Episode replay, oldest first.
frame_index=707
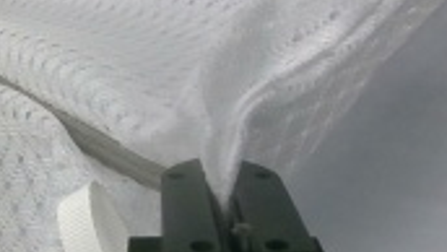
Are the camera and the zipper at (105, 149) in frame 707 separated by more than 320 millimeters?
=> no
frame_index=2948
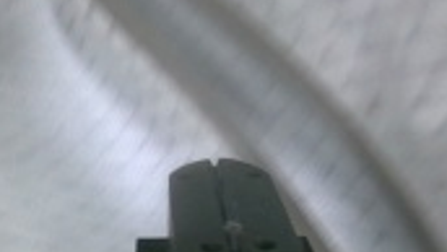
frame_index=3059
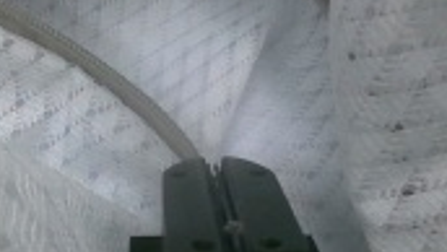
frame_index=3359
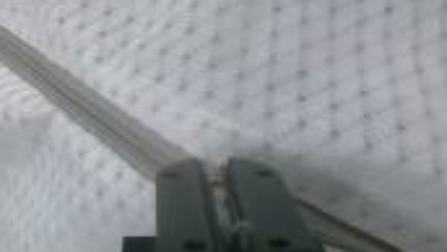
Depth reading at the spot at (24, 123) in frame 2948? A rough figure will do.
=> Maybe 143 millimeters.
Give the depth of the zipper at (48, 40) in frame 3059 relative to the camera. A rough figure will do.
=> The depth is 119 millimeters.
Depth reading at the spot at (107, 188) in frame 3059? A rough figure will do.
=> Maybe 117 millimeters.
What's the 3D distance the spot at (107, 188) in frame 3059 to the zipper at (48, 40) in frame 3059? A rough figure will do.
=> Somewhere around 34 millimeters.
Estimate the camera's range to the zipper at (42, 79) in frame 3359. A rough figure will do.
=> Depth: 158 millimeters.
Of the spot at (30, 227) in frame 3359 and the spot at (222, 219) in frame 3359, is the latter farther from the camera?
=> no
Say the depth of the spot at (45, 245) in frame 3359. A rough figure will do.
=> I'd estimate 156 millimeters.
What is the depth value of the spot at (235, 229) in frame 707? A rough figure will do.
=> 88 millimeters.
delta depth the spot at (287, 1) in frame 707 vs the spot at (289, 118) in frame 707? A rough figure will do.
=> Roughly 24 millimeters.
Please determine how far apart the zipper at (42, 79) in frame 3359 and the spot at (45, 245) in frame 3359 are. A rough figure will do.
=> Best guess: 48 millimeters.
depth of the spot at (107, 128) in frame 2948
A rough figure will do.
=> The spot at (107, 128) in frame 2948 sits about 141 millimeters away.
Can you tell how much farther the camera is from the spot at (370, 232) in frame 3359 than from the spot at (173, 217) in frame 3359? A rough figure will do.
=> Roughly 32 millimeters farther from the camera.
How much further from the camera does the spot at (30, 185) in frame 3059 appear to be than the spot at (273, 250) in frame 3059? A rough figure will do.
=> 30 millimeters more distance.
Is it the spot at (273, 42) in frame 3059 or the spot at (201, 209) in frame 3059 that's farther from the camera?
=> The spot at (273, 42) in frame 3059, it's more distant.
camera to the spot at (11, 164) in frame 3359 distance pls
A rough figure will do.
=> It's 164 millimeters away.
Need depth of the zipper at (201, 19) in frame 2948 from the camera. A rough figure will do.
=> It's about 142 millimeters away.
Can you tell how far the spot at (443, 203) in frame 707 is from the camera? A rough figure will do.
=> Somewhere near 153 millimeters.
